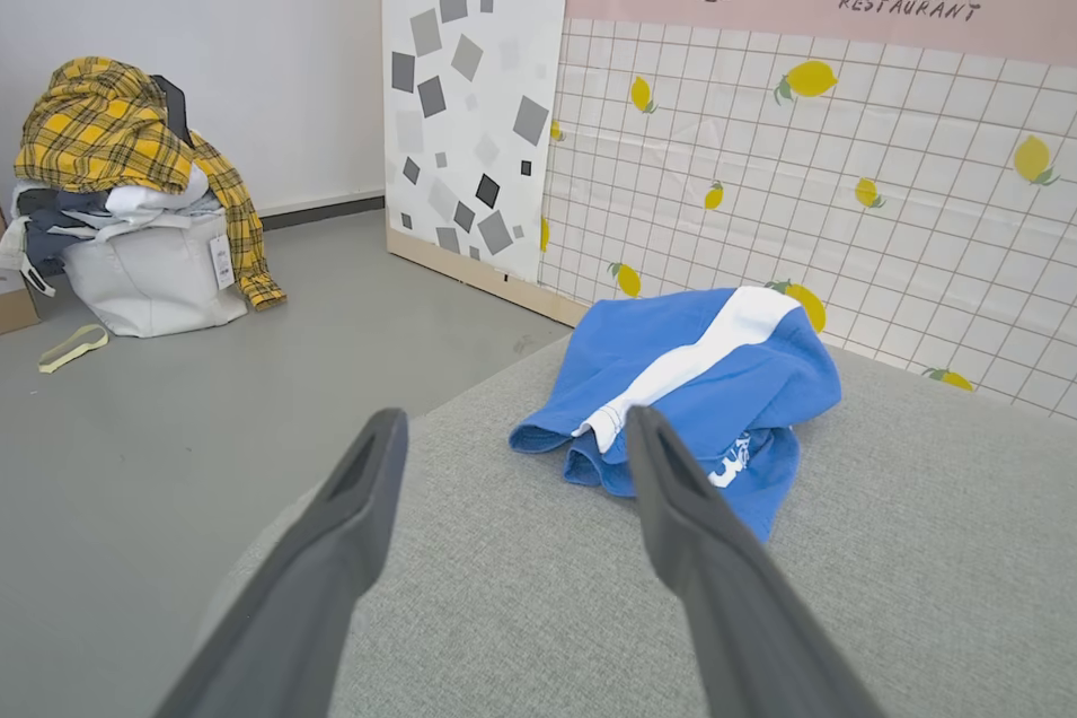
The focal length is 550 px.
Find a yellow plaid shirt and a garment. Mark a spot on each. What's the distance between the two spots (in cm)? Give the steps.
Yellow plaid shirt: at (112, 134), depth ≈ 94.8 cm
Garment: at (687, 384), depth ≈ 32.8 cm
Gap in the image plane ≈ 89.8 cm
Depth gap = 94.8 - 32.8 = 62.0 cm
Straight-line distance = √(gap in the image plane² + depth gap²) = √(89.8² + 62.0²) = 109.1 cm
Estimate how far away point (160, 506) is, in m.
0.79
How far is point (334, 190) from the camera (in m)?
1.85
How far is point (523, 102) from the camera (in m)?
1.12
